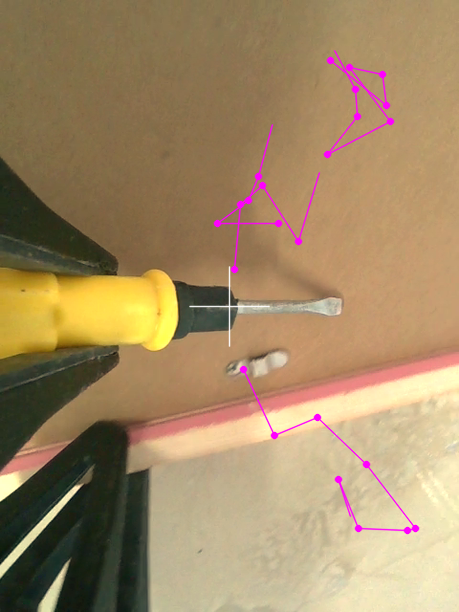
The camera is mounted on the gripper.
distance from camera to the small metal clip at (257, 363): 15.2 centimeters
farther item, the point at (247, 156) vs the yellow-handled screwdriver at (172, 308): the point at (247, 156)
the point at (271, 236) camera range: 12.8 centimeters
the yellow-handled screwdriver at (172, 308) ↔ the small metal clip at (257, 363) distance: 7.3 centimeters
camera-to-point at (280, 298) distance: 14.1 centimeters
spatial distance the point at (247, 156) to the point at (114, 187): 4.1 centimeters
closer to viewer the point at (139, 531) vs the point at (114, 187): the point at (114, 187)
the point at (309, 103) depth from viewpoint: 10.8 centimeters
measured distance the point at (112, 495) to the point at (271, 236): 9.9 centimeters
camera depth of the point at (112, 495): 11.8 centimeters
